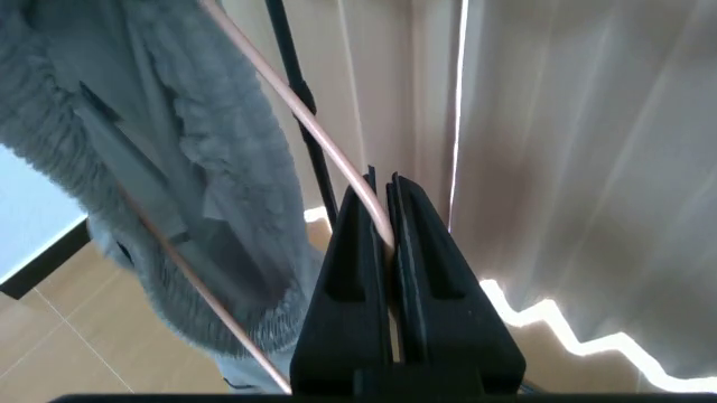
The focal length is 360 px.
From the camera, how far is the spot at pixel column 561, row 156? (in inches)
Depth: 22.1 inches.
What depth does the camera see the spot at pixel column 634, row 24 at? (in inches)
15.2 inches, roughly.
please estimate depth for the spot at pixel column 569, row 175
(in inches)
It's about 23.0 inches away.
